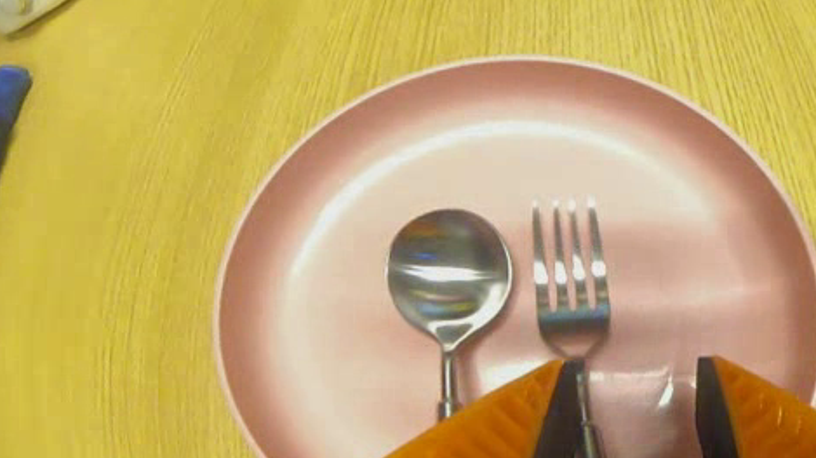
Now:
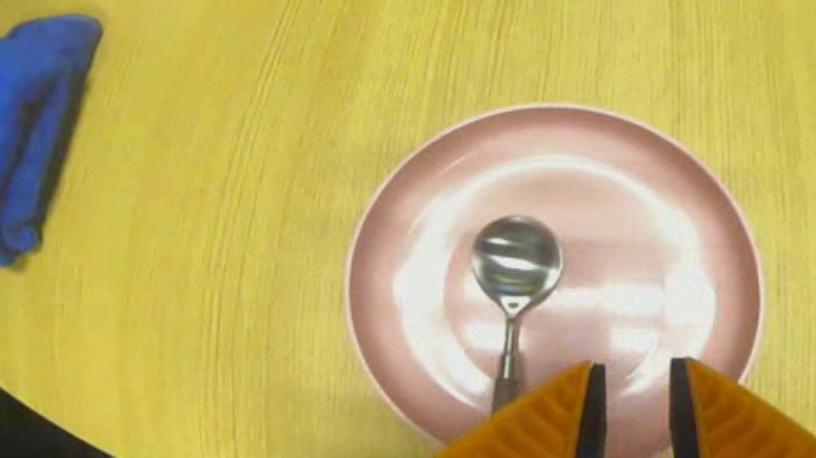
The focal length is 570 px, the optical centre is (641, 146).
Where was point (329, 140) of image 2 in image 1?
[233, 151]
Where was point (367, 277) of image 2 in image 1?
[255, 304]
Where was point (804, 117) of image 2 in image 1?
out of view
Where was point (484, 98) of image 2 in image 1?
[410, 81]
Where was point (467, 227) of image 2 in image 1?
[393, 222]
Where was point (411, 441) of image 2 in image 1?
out of view
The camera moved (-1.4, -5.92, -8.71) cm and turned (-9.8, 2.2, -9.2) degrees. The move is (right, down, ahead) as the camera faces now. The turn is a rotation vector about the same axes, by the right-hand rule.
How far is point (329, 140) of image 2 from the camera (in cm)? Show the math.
Match in image 1: (233, 151)
Lens distortion: too large to triangulate
Estimated depth: about 28.8 cm
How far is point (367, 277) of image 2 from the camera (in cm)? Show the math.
Match in image 1: (255, 304)
Lens distortion: too large to triangulate
Estimated depth: about 24.5 cm
